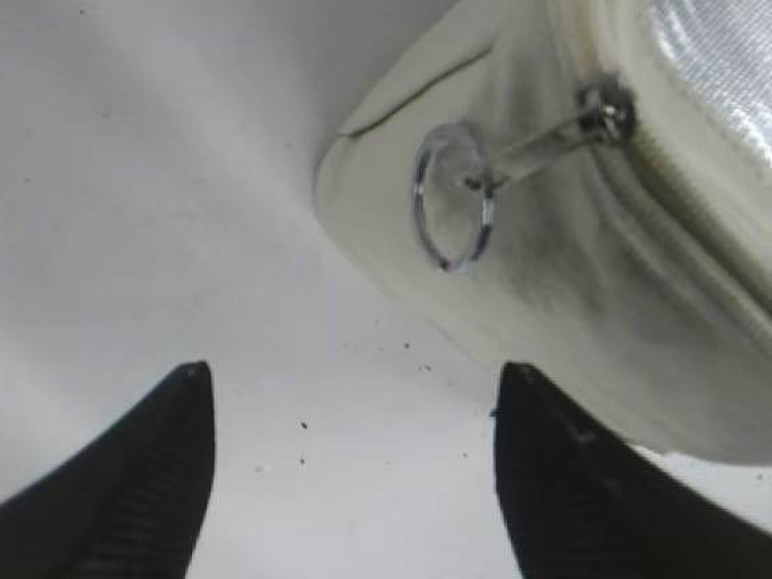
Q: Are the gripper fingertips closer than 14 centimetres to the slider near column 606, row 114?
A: Yes
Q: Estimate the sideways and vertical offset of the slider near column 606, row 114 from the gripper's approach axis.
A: Right by 3.9 centimetres, up by 5.6 centimetres
